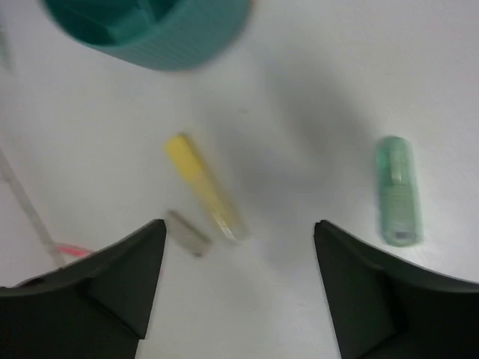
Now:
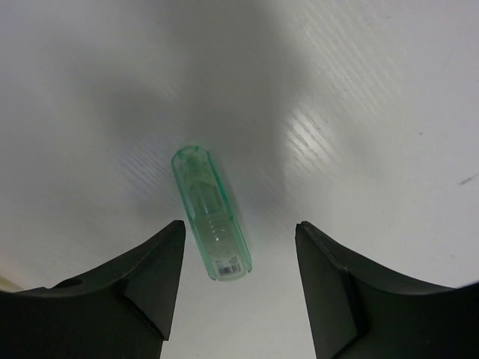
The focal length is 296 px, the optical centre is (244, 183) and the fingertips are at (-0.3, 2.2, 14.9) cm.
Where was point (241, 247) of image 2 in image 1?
[416, 217]
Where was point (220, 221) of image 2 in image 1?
[402, 191]
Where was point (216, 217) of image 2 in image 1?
[400, 188]
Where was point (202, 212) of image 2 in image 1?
[389, 183]
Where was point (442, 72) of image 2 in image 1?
out of view
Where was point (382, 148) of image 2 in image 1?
out of view
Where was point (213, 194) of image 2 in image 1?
[400, 171]
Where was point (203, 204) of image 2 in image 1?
[391, 177]
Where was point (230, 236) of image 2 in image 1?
[407, 206]
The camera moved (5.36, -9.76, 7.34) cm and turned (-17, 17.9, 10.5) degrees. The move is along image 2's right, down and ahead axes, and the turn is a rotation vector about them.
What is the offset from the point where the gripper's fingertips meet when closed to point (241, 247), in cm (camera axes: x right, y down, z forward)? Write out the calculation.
In image 1: (416, 217)
Lens distortion: small
Without the rotation = (416, 217) rotated by (17, -17.9, -10.5) degrees = (306, 108)
Parallax in y = 108 - 247 = -139 px
Pixels from centre = 108 - 183 = -75 px
Depth = (focal length · move down - pixels from centre · move ahead) / parallax = (296 · (-9.76) - (-75) · 7.34) / (-139) = (-2888.96 - (-550.5)) / (-139) = -2338.46 / (-139) = 16.8 cm
Right of the camera = (x - centre x) · depth / focal length = (241 - 244) · 16.8 / 296 = -0.2 cm
Down from the camera = (y - centre y) · depth / focal length = (247 - 183) · 16.8 / 296 = 3.6 cm
From the fingertips = (right, down, depth) - fingertips = (-0.2, 3.6, 16.8) - (-0.3, 2.2, 14.9) = (0.1, 1.4, 1.9) cm
If I closed now, would that point be between the fingertips? no
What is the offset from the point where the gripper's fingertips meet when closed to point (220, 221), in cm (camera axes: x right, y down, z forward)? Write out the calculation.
In image 1: (402, 191)
Lens distortion: small
Without the rotation = (402, 191) rotated by (17, -17.9, -10.5) degrees = (293, 85)
Parallax in y = 85 - 221 = -136 px
Pixels from centre = 85 - 183 = -98 px
Depth = (focal length · move down - pixels from centre · move ahead) / parallax = (296 · (-9.76) - (-98) · 7.34) / (-136) = (-2888.96 - (-719.32)) / (-136) = -2169.64 / (-136) = 16.0 cm
Right of the camera = (x - centre x) · depth / focal length = (220 - 244) · 16.0 / 296 = -1.3 cm
Down from the camera = (y - centre y) · depth / focal length = (221 - 183) · 16.0 / 296 = 2.1 cm
From the fingertips = (right, down, depth) - fingertips = (-1.3, 2.1, 16.0) - (-0.3, 2.2, 14.9) = (-1.0, -0.1, 1.1) cm
If I closed now, would that point be between the fingertips? maybe
